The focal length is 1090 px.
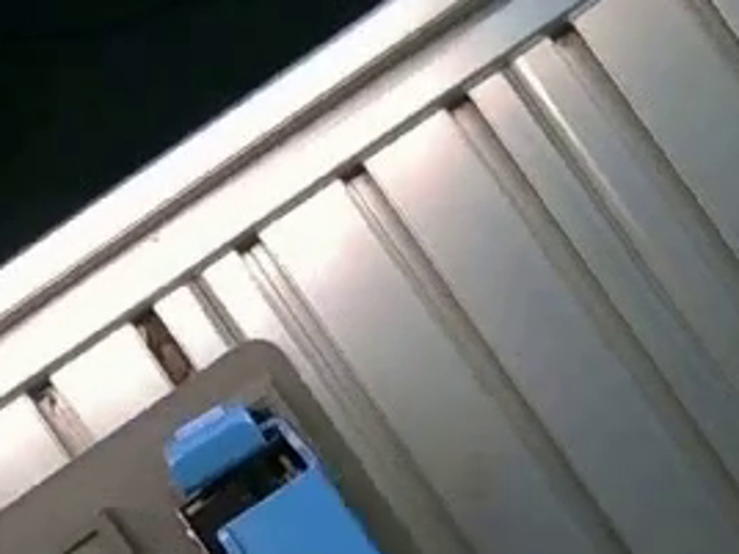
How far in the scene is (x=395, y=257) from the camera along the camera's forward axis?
13.80 inches

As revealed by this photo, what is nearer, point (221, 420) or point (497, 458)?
point (221, 420)

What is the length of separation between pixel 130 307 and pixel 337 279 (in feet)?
0.22

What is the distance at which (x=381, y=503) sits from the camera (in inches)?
13.27

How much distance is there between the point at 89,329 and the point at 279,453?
0.17 meters

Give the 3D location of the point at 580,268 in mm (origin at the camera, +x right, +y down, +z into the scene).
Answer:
(65, -2, 356)

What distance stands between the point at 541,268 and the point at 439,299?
33 mm

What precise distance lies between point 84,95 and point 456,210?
2.931 feet

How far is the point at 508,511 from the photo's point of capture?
343 mm

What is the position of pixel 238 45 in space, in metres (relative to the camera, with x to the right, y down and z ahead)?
(-0.142, -0.247, 1.189)

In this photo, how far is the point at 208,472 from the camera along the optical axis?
17.6 cm

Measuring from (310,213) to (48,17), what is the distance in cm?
91.9

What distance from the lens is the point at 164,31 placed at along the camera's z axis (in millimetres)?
1182

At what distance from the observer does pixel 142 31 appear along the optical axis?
3.867ft

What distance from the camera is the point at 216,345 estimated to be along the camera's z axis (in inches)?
13.45

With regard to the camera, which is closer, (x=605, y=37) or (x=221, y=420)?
(x=221, y=420)

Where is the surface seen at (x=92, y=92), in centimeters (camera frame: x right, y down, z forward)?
(-29.7, -19.8, 116.6)

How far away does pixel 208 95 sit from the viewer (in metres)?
1.18

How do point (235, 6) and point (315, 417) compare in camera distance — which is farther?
point (235, 6)

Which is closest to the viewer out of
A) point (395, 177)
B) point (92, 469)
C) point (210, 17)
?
point (92, 469)

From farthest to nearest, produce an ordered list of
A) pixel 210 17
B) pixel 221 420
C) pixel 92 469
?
pixel 210 17 → pixel 92 469 → pixel 221 420

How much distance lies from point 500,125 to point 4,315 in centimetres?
16.8

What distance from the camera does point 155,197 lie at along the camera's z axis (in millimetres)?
344
